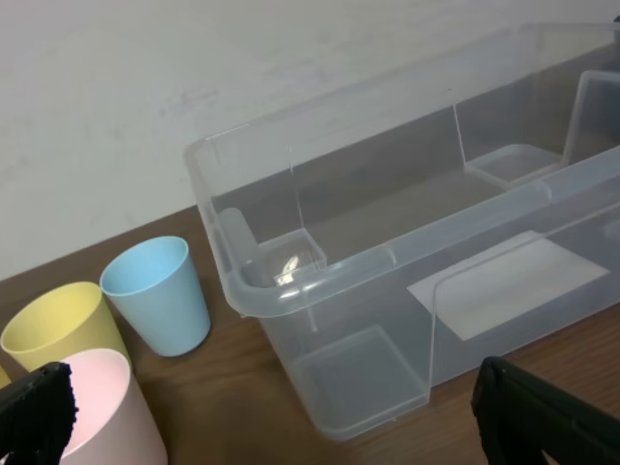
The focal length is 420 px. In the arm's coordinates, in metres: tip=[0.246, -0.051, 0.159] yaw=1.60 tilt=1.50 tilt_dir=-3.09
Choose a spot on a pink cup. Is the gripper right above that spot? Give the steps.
Pink cup: pixel (114, 438)
Where the gripper would land: below the image
Error right in the image: about -0.107 m
Error up in the image: about 0.068 m
Image right, in the arm's axes = (cos(yaw), sin(yaw)) = (cos(1.60), sin(1.60)) = (-0.029, 1.000)
Image up, in the arm's axes = (-sin(yaw), cos(yaw)) = (-1.000, -0.029)
Move = error right * image right + error up * image up = -0.107 * (-0.029, 1.000) + 0.068 * (-1.000, -0.029) = (-0.065, -0.109) m
Goal = tip + move = (0.246, -0.051) + (-0.065, -0.109) = (0.181, -0.160) m
Length of the move = sqrt((-0.065)^2 + (-0.109)^2) = 0.127 m
Lined up (within 0.02 m)? 0.127 >= 0.02, so no
